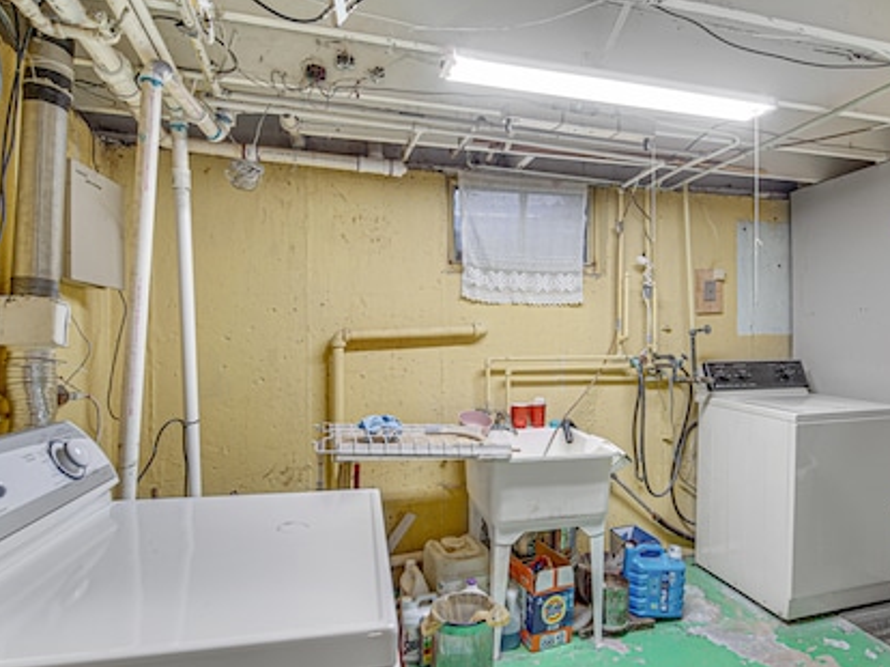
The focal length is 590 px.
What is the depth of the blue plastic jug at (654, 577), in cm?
278.1
